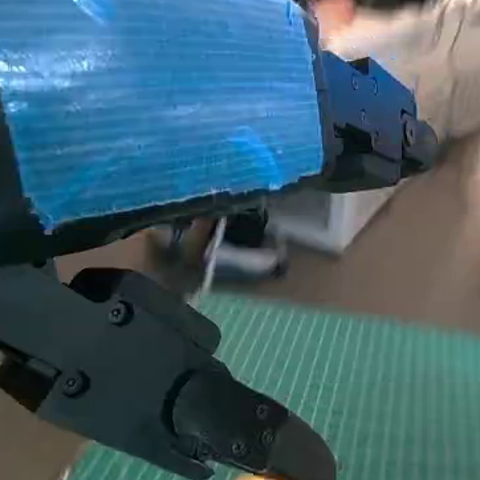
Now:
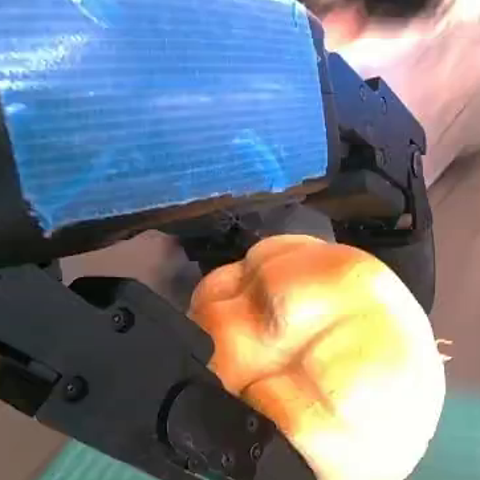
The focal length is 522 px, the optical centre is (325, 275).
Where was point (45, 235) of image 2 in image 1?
on the gripper
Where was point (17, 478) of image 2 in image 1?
hidden
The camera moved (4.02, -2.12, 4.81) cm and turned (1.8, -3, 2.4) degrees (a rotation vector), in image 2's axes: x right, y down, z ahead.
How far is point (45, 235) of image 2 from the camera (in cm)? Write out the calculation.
In image 1: it moves with the camera, so can't triangulate
Depth ≈ 5.8 cm
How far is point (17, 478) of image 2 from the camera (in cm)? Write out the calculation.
In image 1: hidden, so can't triangulate
Depth ≈ 29.1 cm
